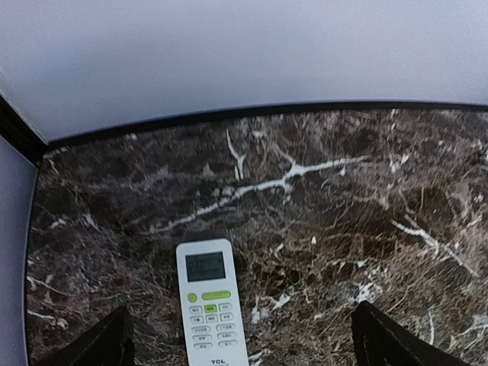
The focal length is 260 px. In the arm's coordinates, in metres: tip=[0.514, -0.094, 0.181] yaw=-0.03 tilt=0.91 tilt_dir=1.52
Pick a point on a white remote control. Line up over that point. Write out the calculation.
White remote control: pixel (209, 296)
Where the gripper would land: (239, 317)
Gap right in the image ≈ -0.029 m
Gap up in the image ≈ 0.019 m
Image right, in the arm's axes = (cos(yaw), sin(yaw)) = (cos(-0.03), sin(-0.03)) = (1.000, -0.030)
Image up, in the arm's axes = (-sin(yaw), cos(yaw)) = (0.030, 1.000)
Move = gap right * image right + gap up * image up = -0.029 * (1.000, -0.030) + 0.019 * (0.030, 1.000) = (-0.028, 0.020) m
Target = tip + move = (0.514, -0.094) + (-0.028, 0.020) = (0.486, -0.074) m
Distance to move = sqrt((-0.028)^2 + 0.020^2) = 0.034 m
Lined up before moving (within 0.02 m)? 0.034 >= 0.02, so no
